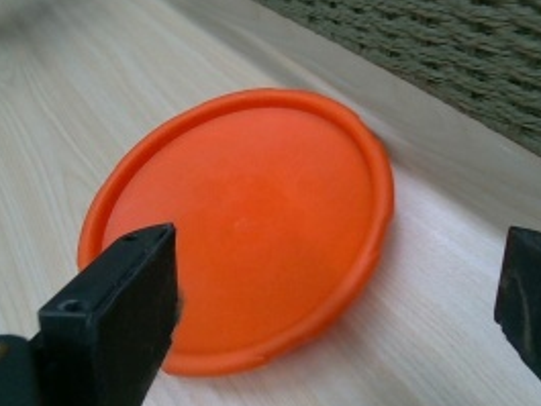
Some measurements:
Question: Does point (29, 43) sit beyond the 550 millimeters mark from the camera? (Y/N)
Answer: N

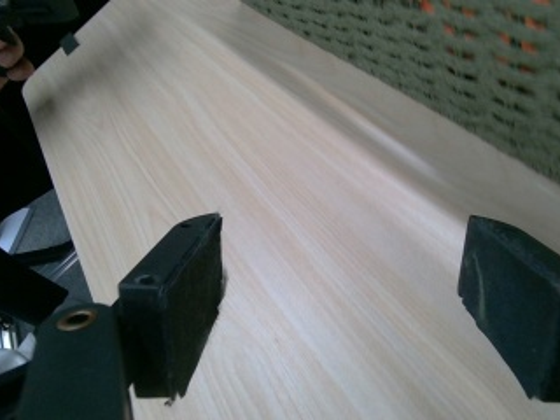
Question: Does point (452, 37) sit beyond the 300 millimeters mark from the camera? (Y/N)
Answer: N

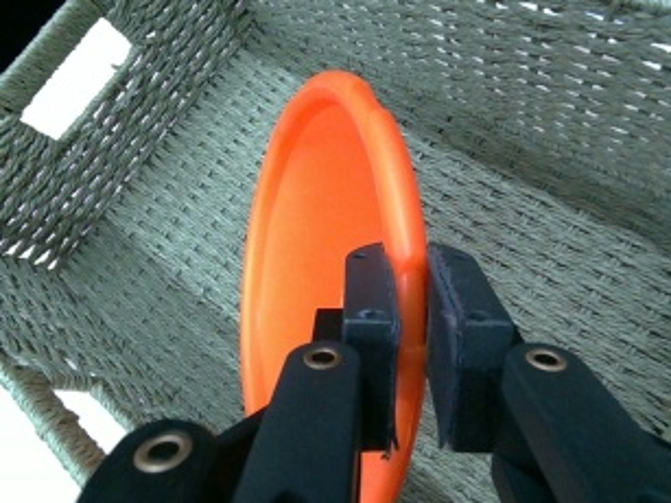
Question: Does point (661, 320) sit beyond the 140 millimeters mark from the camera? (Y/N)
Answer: Y

